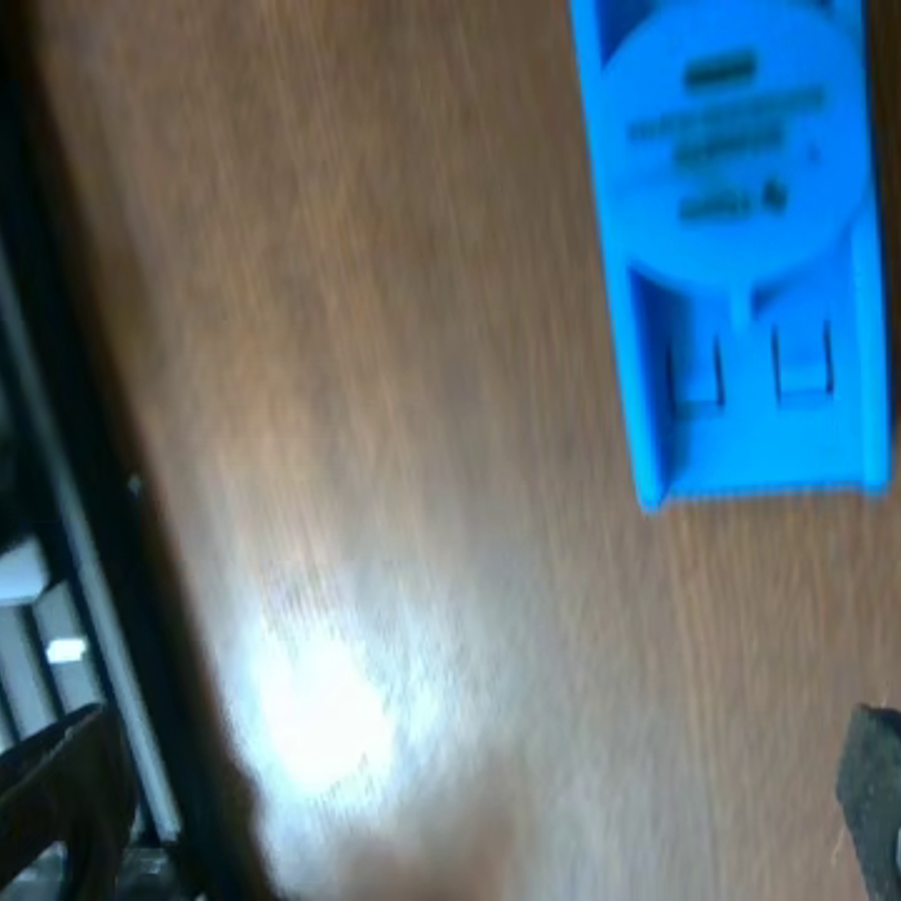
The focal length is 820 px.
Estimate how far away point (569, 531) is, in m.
0.207
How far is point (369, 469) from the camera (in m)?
0.218
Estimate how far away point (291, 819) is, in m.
0.249
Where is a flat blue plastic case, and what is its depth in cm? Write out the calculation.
Pixel: (739, 239)
Edge pixels: (605, 257), (882, 235)
Span in pixels = sqrt((882 - 605)^2 + (257 - 235)^2) = 278 px
Actual span ≈ 5.2 cm
Depth = focal length * actual span / span in pixels = 820 * 5.2 / 278 = 15.3 cm
